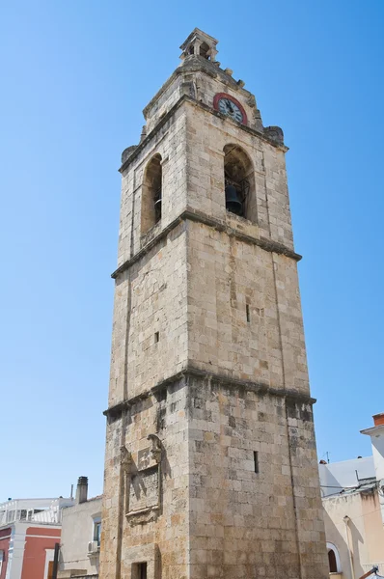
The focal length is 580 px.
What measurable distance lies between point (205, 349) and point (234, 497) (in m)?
2.97

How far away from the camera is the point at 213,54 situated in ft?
60.4

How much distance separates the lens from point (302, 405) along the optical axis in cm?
1336

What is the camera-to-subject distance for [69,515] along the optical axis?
26.1 metres

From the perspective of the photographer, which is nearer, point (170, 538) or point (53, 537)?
point (170, 538)

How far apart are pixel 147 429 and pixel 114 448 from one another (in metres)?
1.50

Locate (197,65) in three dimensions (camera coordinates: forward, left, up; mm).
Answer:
(16594, -151, 6368)

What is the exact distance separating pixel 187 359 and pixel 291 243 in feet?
17.6

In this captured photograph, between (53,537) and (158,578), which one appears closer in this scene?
(158,578)

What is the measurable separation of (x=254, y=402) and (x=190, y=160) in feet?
20.1

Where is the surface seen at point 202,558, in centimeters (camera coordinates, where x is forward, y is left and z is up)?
(1036, -18, -476)

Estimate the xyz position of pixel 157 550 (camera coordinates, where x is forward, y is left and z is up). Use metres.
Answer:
(11.21, 0.66, -5.01)

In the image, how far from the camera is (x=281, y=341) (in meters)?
13.8

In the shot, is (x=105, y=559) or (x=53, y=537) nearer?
(x=105, y=559)

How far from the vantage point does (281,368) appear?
13.5 m

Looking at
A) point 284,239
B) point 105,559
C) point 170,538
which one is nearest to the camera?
point 170,538

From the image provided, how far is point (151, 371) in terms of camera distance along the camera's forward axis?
13.2 m

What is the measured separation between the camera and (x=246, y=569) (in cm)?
1086

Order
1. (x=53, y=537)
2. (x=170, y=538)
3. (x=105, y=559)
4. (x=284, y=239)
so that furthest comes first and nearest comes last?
(x=53, y=537) > (x=284, y=239) > (x=105, y=559) > (x=170, y=538)

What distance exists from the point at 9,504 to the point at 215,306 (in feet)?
88.4

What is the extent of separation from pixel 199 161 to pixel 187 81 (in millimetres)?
2923

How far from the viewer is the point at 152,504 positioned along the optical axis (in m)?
11.8

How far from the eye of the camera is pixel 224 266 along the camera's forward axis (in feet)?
44.7
